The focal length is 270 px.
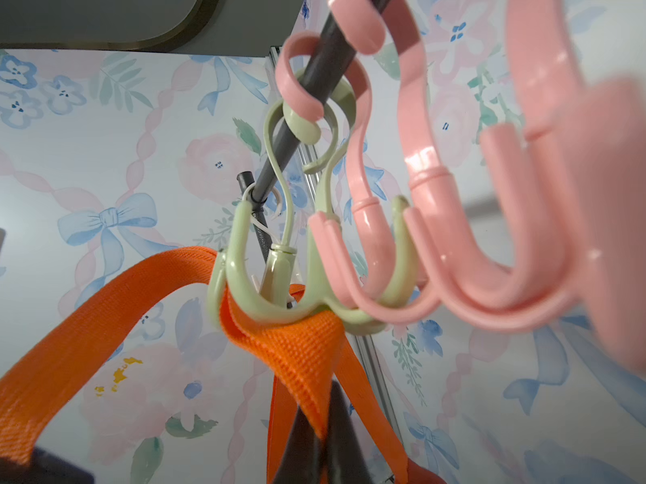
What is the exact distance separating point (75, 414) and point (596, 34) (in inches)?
30.43

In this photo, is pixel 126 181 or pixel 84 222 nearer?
pixel 84 222

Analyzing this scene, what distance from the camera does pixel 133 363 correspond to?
480 mm

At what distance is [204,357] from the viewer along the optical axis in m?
0.525

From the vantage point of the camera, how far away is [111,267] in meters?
0.480

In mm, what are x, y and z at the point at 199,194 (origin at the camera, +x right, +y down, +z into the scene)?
(-248, -90, 552)

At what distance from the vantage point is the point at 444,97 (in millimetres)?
328

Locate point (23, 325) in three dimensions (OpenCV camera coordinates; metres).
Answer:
(-0.465, 0.121, 0.430)

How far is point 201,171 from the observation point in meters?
0.559

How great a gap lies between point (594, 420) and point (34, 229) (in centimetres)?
77.8

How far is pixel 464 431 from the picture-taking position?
0.430 metres

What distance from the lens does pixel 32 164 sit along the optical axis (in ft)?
1.478

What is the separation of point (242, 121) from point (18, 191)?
39.0 centimetres

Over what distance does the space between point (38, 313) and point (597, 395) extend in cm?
74.0

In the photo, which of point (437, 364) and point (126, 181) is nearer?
point (437, 364)

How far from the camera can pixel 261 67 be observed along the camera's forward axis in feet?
2.099

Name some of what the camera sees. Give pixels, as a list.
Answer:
- pale green hook [227,268]

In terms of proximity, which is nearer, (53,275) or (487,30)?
(487,30)
